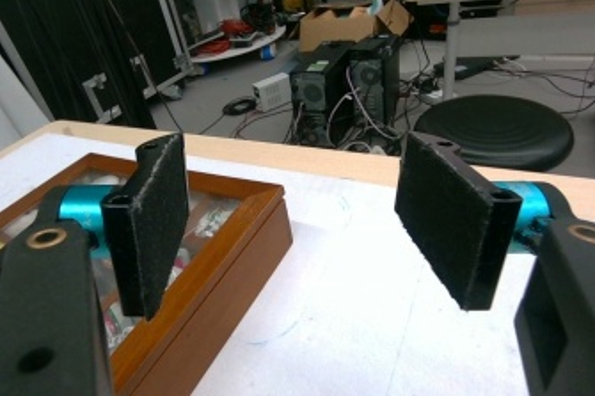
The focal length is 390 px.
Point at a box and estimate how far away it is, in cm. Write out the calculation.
Position in the image: (340, 22)
Edges: (301, 30), (407, 11)
Span in pixels = √((407 − 301)² + (30 − 11)²) = 108 px
True span ≈ 67.8 cm
Depth = focal length × true span / span in pixels = 390 × 67.8 / 108 = 244.8 cm
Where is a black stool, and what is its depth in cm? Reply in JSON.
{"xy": [510, 134], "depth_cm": 80.1}
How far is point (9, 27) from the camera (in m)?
1.689
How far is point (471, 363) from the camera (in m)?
0.235
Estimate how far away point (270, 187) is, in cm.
31.8
